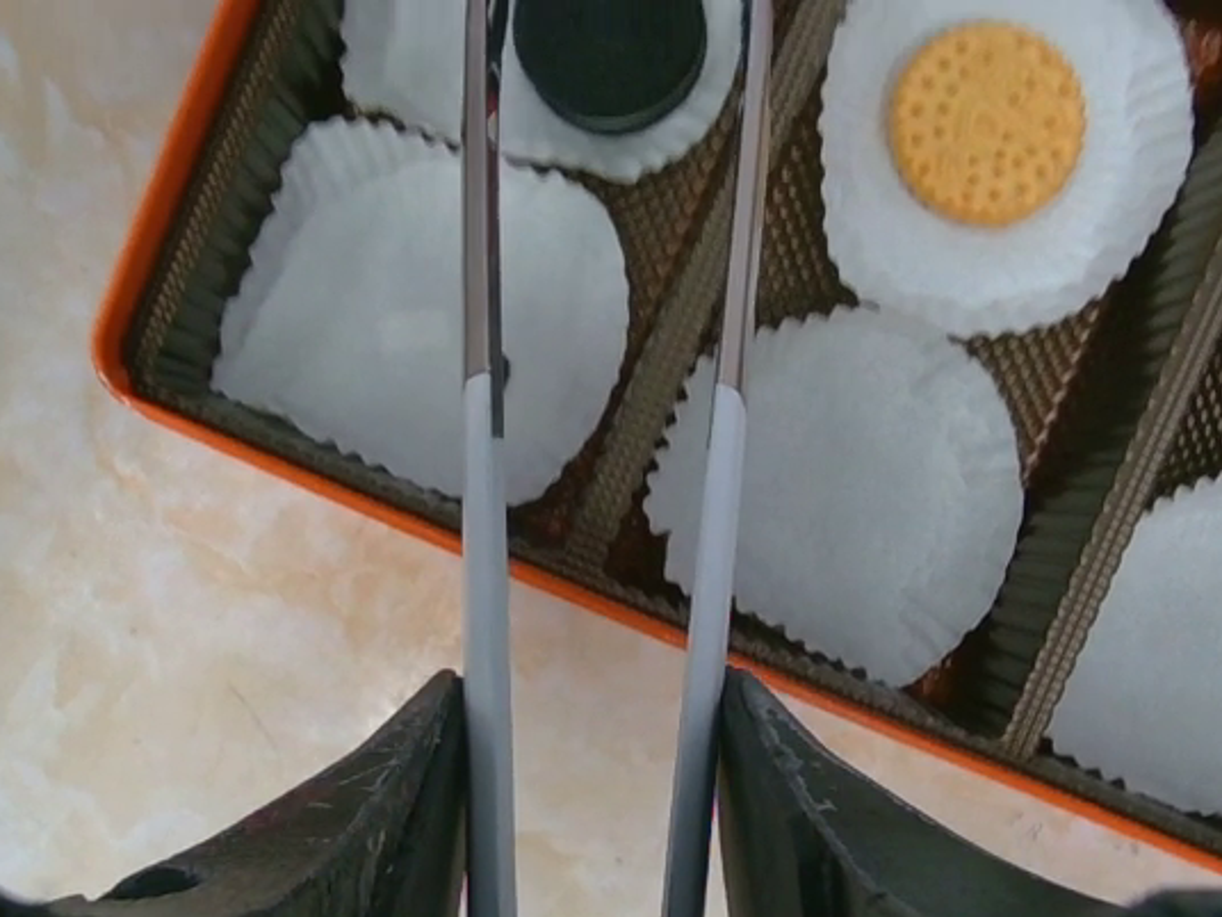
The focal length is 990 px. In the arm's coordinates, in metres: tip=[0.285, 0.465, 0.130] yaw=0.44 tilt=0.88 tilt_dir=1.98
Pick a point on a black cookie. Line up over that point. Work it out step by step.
Black cookie: at (609, 51)
Spot straight below the gripper: (591, 636)
Error right in the picture ~ 0.004 m
Error up in the picture ~ 0.142 m
Picture right, in the arm's axes = (cos(yaw), sin(yaw)) = (cos(0.44), sin(0.44)) = (0.905, 0.426)
Picture up, in the arm's axes = (-sin(yaw), cos(yaw)) = (-0.426, 0.905)
Move = error right * picture right + error up * picture up = 0.004 * (0.905, 0.426) + 0.142 * (-0.426, 0.905) = (-0.057, 0.130) m
Target = tip + move = (0.285, 0.465) + (-0.057, 0.130) = (0.228, 0.595) m
Length of the move = sqrt((-0.057)**2 + 0.130**2) = 0.142 m
Already lined up (within 0.02 m)? 0.142 >= 0.02, so no
